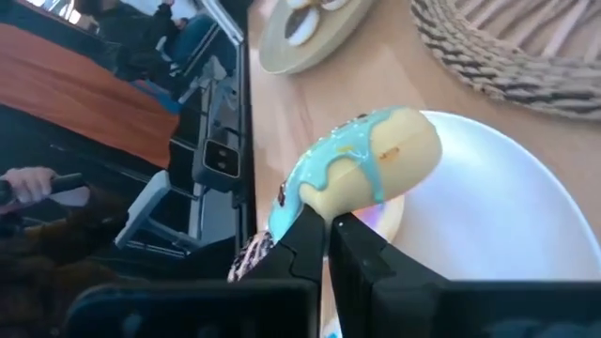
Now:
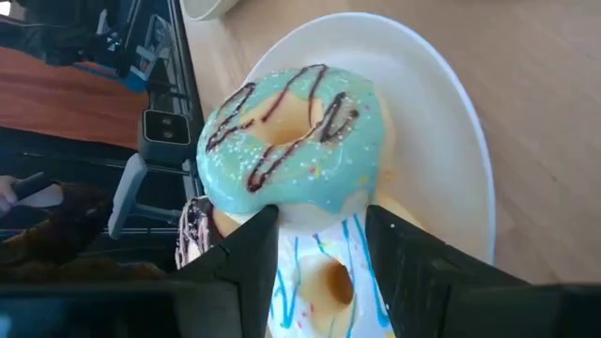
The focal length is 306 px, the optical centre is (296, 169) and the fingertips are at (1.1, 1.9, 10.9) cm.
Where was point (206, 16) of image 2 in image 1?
[280, 72]
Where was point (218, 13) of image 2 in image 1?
[289, 72]
